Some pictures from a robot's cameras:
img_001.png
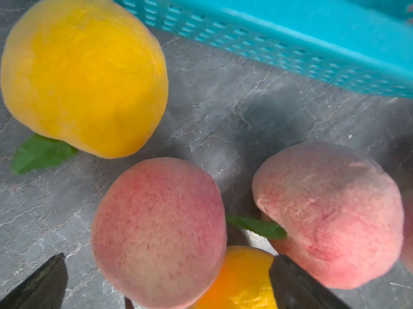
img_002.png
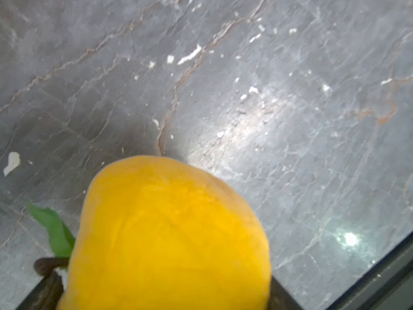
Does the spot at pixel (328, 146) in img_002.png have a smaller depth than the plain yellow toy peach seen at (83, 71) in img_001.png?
No
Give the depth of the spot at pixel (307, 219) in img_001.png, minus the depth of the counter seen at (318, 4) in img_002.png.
-2.9 cm
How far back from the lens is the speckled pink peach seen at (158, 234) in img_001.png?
8.7 cm
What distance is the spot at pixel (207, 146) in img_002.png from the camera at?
14.8 cm
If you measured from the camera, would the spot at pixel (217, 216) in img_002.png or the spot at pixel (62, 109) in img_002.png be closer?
The spot at pixel (217, 216) in img_002.png
